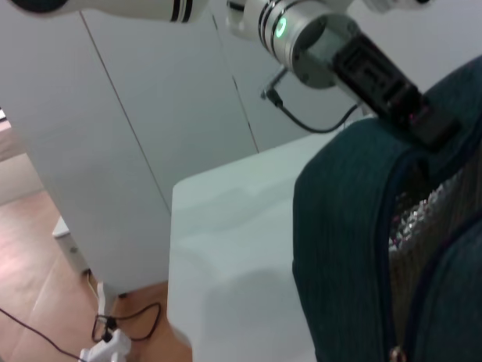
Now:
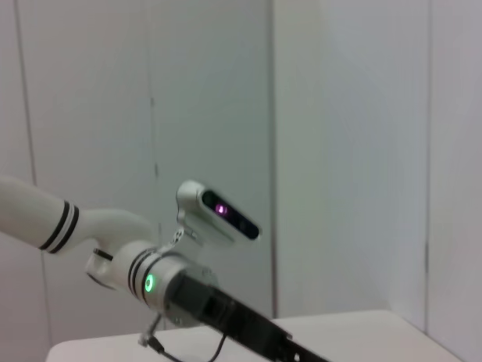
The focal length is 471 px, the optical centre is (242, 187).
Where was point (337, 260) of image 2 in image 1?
[432, 43]
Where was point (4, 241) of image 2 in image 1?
[99, 129]
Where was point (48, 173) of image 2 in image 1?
[114, 52]
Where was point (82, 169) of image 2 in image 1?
[144, 38]
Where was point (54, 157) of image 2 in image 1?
[114, 34]
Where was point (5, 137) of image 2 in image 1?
[64, 27]
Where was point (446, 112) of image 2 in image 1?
out of view
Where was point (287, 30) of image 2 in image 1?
out of view
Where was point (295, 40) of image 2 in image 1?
out of view
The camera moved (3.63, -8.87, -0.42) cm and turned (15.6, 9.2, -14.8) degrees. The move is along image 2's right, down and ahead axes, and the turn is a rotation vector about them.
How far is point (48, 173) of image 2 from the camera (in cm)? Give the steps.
In image 1: (114, 52)
Lens distortion: small
Corrected for the turn = (114, 52) rotated by (-15.6, -9.2, 14.8) degrees = (61, 142)
Shift in y = 142 - 173 = -31 px
Pixels from centre = 142 - 187 = -45 px
Depth = (focal length * move down - pixels from centre * move ahead) / shift = (471 * (-8.87) - (-45) * (-0.42)) / (-31) = (-4177.77 - 18.9) / (-31) = -4196.67 / (-31) = 135.4 cm
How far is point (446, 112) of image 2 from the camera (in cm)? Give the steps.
In image 1: out of view, so can't triangulate
Depth by eye ≈ 61.7 cm
